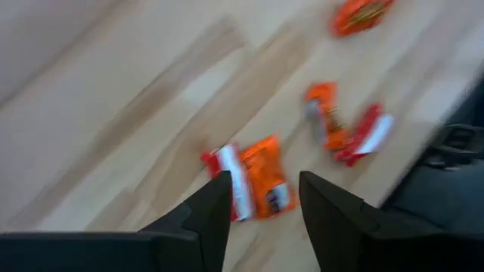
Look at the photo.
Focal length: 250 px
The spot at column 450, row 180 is 32 millimeters above the table.
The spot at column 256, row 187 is 17 millimeters above the table.
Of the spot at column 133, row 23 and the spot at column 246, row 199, the spot at column 246, row 199 is higher.
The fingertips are 123 millimeters off the table.
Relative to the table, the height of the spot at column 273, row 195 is 18 millimeters.
